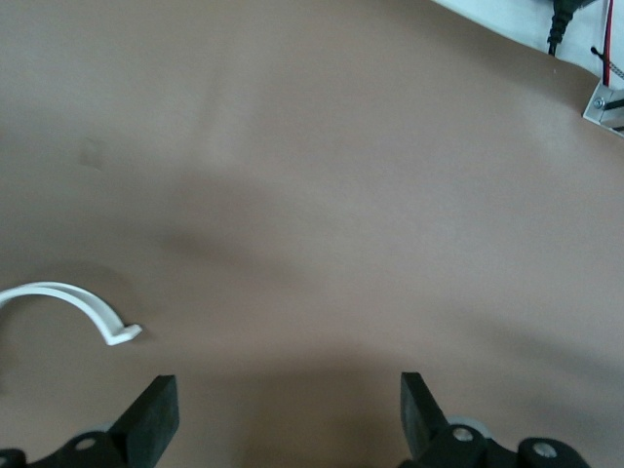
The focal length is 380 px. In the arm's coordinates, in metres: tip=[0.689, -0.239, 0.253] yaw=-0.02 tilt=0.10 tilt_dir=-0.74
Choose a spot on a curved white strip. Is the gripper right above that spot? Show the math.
Curved white strip: pixel (98, 311)
Spot straight below the gripper: (287, 258)
Error right in the picture ≈ -0.204 m
Error up in the picture ≈ -0.049 m
Picture right, in the arm's axes = (cos(yaw), sin(yaw)) = (cos(-0.02), sin(-0.02)) = (1.000, -0.020)
Picture up, in the arm's axes = (-sin(yaw), cos(yaw)) = (0.020, 1.000)
Move = error right · picture right + error up · picture up = -0.204 · (1.000, -0.020) + (-0.049) · (0.020, 1.000) = (-0.205, -0.045) m
Target = tip + move = (0.689, -0.239) + (-0.205, -0.045) = (0.484, -0.284) m
Length of the move = √((-0.205)² + (-0.045)²) = 0.210 m
Lined up (within 0.02 m)? 0.210 ≥ 0.02, so no
